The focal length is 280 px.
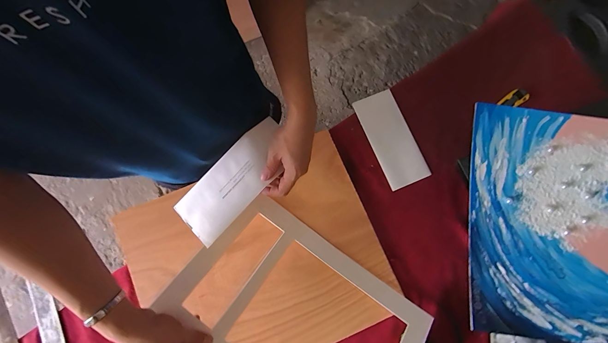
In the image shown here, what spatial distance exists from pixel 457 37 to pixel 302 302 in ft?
5.167

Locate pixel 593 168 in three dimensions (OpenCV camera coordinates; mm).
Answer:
(539, -6, 515)

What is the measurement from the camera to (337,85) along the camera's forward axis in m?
1.451

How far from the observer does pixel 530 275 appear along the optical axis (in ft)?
1.569

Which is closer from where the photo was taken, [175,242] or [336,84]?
[175,242]

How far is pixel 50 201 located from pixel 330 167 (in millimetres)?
457

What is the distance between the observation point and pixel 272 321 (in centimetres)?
54.1

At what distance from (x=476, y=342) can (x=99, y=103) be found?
71.8 cm

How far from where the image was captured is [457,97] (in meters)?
0.765

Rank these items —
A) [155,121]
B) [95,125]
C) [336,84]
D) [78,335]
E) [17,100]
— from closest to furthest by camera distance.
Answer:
[17,100] < [95,125] < [155,121] < [78,335] < [336,84]

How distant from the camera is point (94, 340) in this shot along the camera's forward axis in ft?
1.735

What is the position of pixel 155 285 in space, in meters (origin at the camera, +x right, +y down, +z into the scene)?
(-0.291, 0.223, 0.544)

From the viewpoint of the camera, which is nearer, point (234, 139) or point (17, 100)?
point (17, 100)

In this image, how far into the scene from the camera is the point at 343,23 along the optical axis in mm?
1536

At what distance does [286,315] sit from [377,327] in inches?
7.03

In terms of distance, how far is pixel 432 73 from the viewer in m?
0.790

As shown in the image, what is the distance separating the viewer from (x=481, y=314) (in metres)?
0.459

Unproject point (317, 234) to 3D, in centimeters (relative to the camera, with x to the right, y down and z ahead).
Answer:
(2.8, 12.9, 56.6)

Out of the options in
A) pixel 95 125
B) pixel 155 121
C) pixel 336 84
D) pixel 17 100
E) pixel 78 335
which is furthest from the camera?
pixel 336 84

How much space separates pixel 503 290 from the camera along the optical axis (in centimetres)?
46.9

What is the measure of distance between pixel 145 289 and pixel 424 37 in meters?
1.638

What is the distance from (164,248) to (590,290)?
78.2cm

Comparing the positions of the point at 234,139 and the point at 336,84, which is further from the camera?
the point at 336,84
